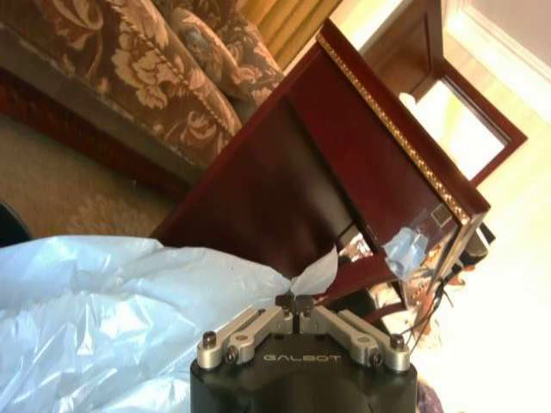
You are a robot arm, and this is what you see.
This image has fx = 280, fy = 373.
Operator: depth of pixel (91, 217)
Give it in centimeters. Leave out the unit.
Robot: 89.9
Operator: What distance separates pixel (440, 376) from the camera? Give it in centimeters. Leave out the unit.
Robot: 239.3
Operator: Is it pixel (83, 125) or pixel (494, 289) that's closer to the camera?
Robot: pixel (83, 125)
Operator: Let me know the depth of pixel (125, 171). Give it in centimeters. Leave out the unit.
Robot: 100.9
Operator: Next, the distance between pixel (125, 171) and pixel (440, 376). Give it in centimeters. Leave out the unit.
Robot: 266.2
